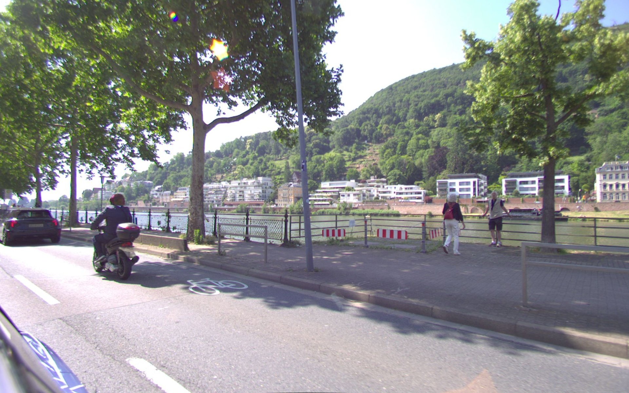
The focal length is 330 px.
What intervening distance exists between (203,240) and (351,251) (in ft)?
18.2

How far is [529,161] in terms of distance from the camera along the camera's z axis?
10.3 metres

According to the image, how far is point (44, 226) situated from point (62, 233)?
0.63 metres

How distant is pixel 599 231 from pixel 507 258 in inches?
128

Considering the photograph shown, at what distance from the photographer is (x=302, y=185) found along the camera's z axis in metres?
7.06

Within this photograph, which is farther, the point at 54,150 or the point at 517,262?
the point at 54,150

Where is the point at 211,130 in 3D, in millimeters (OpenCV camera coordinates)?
(-3900, -2524, 13044)

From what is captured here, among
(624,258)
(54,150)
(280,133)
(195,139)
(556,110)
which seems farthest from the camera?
(54,150)

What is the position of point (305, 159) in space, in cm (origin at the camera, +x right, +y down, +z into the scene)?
(-10, -78, 717)

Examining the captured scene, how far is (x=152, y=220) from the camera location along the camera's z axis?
20.1 m

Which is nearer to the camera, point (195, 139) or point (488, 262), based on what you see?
point (488, 262)

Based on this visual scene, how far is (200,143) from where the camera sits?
1247cm

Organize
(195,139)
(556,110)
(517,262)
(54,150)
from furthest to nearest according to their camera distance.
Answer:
(54,150), (195,139), (556,110), (517,262)

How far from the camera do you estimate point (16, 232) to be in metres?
12.1

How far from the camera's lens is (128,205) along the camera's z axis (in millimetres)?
6657

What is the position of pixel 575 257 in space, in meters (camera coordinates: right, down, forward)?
(7.35, 1.67, 9.05)

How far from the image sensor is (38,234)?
41.1 feet

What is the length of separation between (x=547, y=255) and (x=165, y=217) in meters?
19.0

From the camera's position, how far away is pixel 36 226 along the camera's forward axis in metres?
12.6

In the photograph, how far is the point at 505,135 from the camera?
1088 centimetres

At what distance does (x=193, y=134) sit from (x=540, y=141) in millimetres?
12383

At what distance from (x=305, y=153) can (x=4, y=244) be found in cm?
1381
